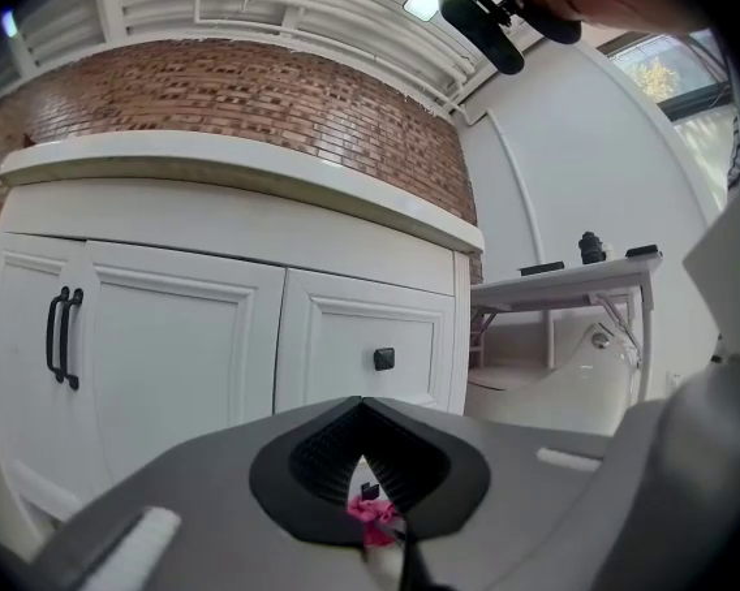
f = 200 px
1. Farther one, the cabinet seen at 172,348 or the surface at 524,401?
the surface at 524,401
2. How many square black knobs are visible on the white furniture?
One knob
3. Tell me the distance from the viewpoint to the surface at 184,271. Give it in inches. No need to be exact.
6 in
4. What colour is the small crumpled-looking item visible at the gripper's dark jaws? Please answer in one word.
Pink
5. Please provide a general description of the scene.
The photo shows an indoor space with a white cabinet standing before a reddish-brown brick wall, beneath a white ceiling with exposed pipes. To the right, a light-coloured table holding several dark objects stands against a white wall, and a window is visible above. Part of a grey and black gripper occupies the foreground.
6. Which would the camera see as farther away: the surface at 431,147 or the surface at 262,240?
the surface at 431,147
